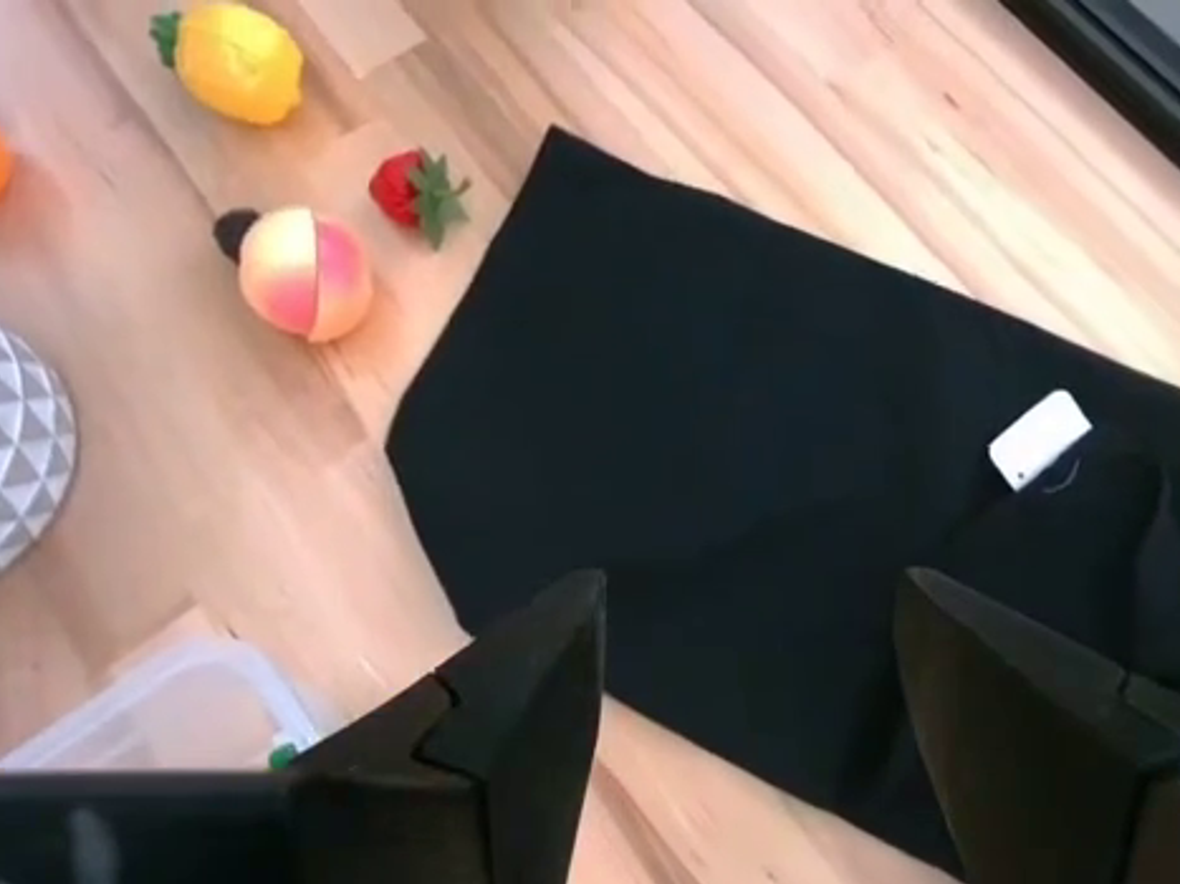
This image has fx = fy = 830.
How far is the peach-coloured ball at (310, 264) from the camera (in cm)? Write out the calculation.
Physical size ≈ 5.0 cm
Opposite edges: (278, 329), (332, 220)
Size in pixels = √((332 - 278)² + (329 - 220)²) = 122 px
Distance = focal length × physical size / size in pixels = 830 × 5.0 / 122 = 34.0 cm
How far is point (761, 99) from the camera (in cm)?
40.8
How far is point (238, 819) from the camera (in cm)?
3.5
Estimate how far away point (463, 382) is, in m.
0.355
